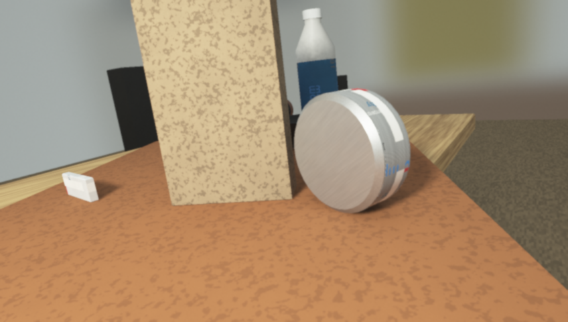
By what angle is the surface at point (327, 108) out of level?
90 deg.

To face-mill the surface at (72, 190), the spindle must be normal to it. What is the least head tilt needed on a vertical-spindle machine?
90 deg.

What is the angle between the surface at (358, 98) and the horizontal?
26 deg.

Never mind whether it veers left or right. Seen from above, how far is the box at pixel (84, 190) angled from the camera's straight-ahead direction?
49 deg.

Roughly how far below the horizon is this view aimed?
14 deg.

